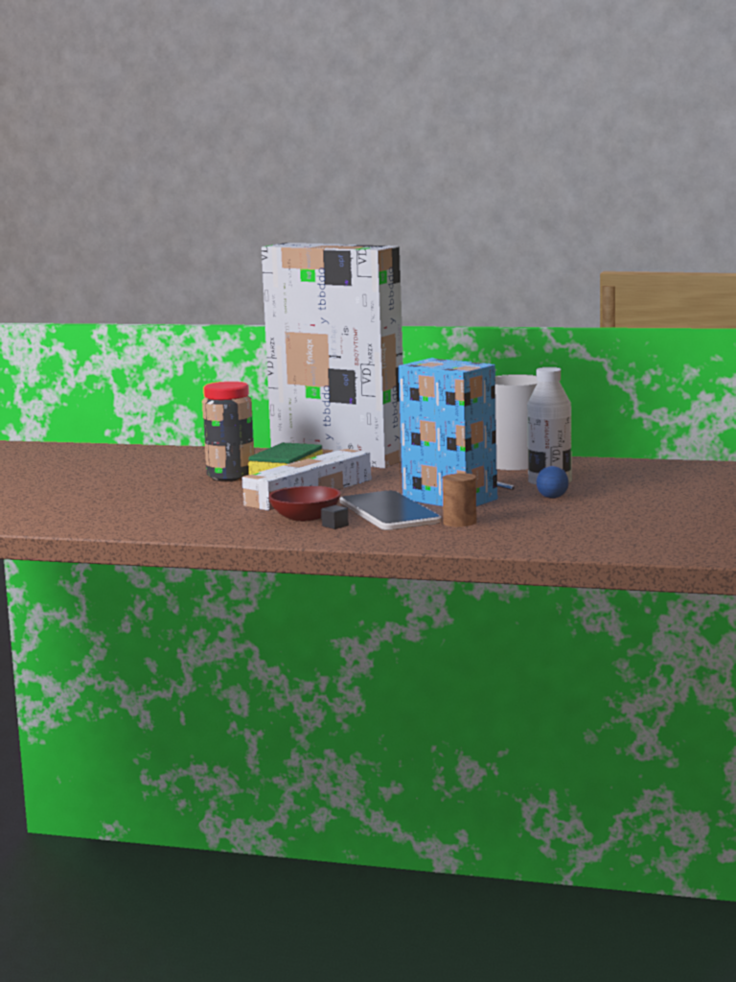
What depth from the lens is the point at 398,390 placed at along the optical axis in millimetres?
2388

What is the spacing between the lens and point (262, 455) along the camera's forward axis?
7.538 ft

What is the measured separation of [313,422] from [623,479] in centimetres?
43.8

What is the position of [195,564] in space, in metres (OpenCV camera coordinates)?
(-0.199, 0.084, 2.040)

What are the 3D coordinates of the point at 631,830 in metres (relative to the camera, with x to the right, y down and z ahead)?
(0.418, 0.540, 2.821)

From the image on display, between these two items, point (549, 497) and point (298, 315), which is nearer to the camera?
point (549, 497)

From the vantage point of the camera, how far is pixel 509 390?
2319 millimetres

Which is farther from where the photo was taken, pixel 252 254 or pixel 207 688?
pixel 252 254

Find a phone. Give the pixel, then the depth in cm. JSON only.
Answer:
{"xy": [390, 510], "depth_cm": 212.0}

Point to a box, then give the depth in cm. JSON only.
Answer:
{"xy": [309, 474], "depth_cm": 222.1}

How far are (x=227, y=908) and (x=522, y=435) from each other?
99.1cm

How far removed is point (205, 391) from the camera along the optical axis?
231.8 centimetres

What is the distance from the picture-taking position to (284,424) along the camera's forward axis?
8.049 feet

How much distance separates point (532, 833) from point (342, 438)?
0.835 m

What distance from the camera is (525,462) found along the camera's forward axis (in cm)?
234.1

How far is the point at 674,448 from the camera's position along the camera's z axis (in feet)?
8.714

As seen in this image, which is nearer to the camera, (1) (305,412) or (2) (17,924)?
(1) (305,412)

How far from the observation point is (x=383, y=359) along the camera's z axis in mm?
2349

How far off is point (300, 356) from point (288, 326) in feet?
0.142
